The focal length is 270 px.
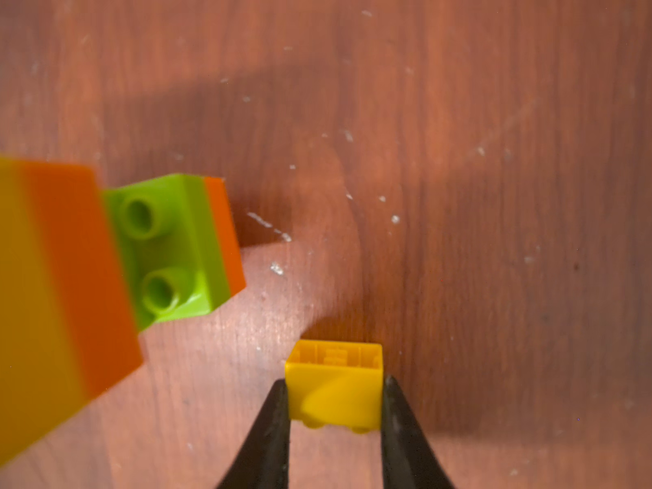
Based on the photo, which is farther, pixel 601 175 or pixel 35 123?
pixel 35 123

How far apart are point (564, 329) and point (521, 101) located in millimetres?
68

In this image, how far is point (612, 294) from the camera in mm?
81

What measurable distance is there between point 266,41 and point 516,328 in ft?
0.390

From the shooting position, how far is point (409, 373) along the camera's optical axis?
9.6 cm

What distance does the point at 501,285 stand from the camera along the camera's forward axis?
3.41 inches

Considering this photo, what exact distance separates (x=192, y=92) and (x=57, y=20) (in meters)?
0.056

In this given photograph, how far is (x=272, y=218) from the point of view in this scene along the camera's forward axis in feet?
0.316

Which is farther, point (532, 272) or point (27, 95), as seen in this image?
point (27, 95)

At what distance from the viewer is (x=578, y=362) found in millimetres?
86

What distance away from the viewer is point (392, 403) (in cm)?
7.9

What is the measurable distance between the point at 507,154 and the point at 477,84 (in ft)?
0.070

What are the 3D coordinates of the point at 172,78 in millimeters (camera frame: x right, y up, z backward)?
(-53, 53, -96)

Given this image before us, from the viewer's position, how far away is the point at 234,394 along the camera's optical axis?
0.110m

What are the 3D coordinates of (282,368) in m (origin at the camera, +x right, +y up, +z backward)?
(-0.016, -0.043, -0.104)

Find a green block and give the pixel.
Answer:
(164, 250)

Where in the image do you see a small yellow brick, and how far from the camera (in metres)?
(334,384), 0.083 metres

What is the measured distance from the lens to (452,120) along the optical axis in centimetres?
8.2
